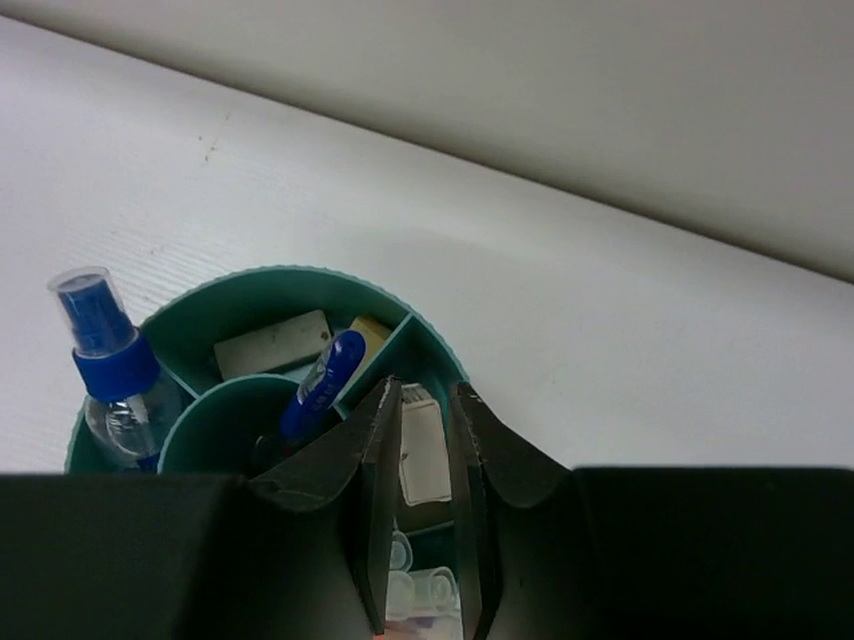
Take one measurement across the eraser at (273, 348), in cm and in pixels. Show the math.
True span ≈ 5.4 cm
Opposite edges: (218, 367), (329, 330)
Apparent span = √((329 − 218)² + (367 − 330)²) = 117 px
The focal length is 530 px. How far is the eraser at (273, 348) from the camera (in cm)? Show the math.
Depth = focal length × true span ÷ apparent span = 530 × 5.4 ÷ 117 = 24.5 cm
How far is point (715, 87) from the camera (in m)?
0.216
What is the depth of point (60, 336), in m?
0.285
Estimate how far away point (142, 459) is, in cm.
18.0
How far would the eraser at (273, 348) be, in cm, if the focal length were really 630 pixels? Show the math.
Depth = focal length × true span ÷ apparent span = 630 × 5.4 ÷ 117 = 29.1 cm
